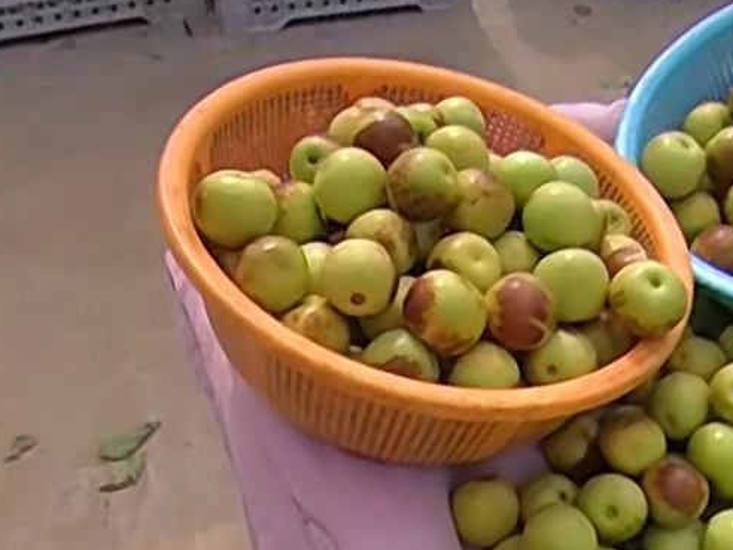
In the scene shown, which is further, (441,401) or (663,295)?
(663,295)

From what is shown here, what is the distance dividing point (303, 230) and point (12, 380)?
26.35 inches

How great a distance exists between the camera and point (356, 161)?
0.47 metres

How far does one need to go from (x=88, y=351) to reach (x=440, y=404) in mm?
736

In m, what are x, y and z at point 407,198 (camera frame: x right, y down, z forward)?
(0.019, -0.034, 0.451)

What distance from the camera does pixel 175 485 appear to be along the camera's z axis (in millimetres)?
950

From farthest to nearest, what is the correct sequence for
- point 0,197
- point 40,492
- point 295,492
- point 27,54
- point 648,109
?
point 27,54
point 0,197
point 40,492
point 648,109
point 295,492

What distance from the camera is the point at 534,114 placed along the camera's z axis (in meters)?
0.59

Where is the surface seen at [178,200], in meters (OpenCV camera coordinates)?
(-0.086, -0.034, 0.461)

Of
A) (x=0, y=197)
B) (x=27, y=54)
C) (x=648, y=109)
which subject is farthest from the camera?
(x=27, y=54)

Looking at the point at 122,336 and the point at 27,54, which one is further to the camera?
the point at 27,54

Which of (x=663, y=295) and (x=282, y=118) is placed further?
(x=282, y=118)

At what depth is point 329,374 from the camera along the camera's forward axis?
406 mm

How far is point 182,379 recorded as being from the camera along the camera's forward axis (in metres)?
1.00

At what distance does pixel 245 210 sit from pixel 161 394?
1.925ft

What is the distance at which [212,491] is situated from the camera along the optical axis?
92.6cm

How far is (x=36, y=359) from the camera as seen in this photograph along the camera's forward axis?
1.07m

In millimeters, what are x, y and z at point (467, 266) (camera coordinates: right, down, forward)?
(45, -4, 446)

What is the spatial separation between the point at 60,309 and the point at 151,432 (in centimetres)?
21.2

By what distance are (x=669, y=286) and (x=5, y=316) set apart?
86.0cm

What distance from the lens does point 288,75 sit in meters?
0.55

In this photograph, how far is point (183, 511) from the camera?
36.40 inches

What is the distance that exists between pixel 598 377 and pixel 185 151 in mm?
232
